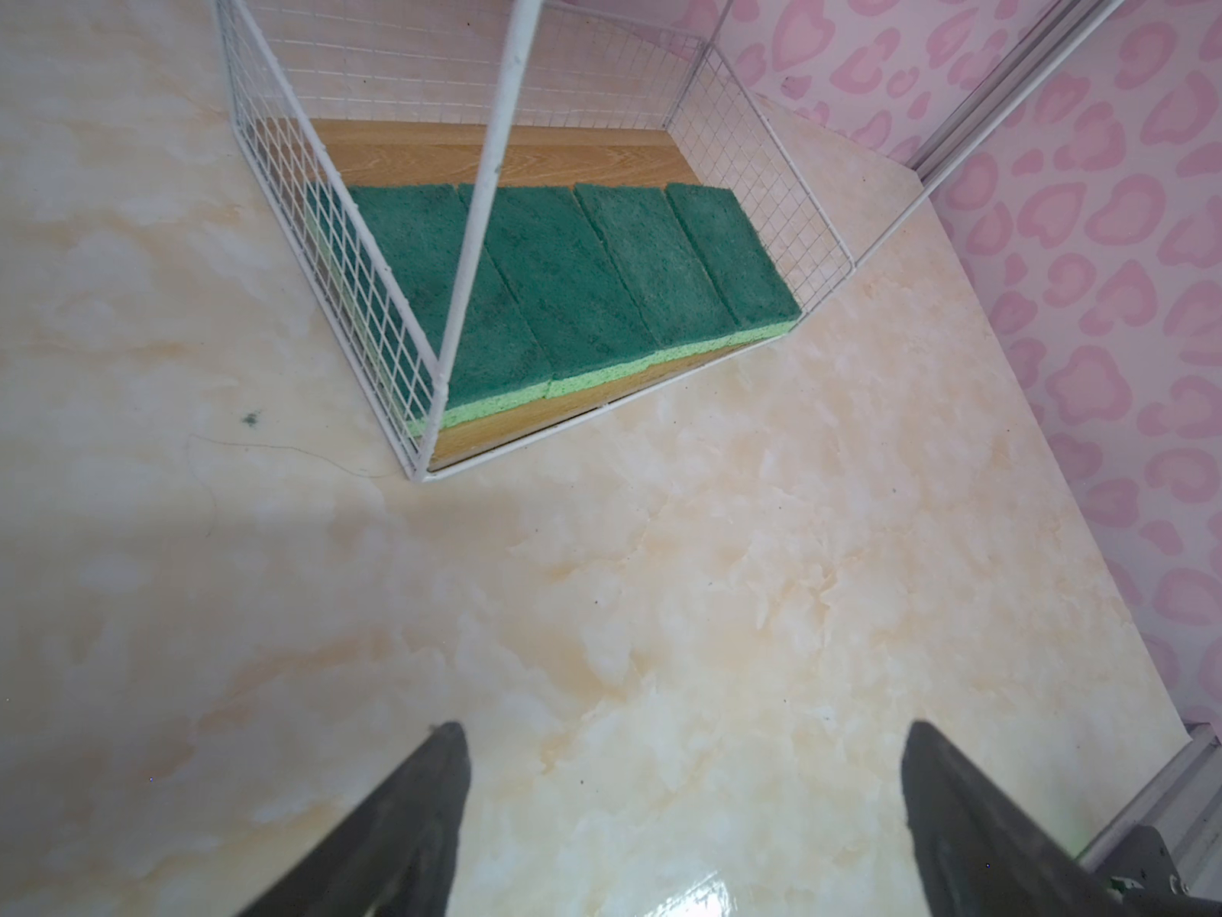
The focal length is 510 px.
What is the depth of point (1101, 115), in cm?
60.5
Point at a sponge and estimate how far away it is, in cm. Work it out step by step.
Pixel: (758, 297)
Opposite edges: (698, 186), (775, 335)
Span in pixels = √((775 − 698)² + (335 − 186)²) = 168 px
True span ≈ 11.8 cm
Distance = focal length × true span / span in pixels = 510 × 11.8 / 168 = 35.8 cm
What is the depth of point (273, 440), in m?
0.215
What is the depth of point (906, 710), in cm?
33.0
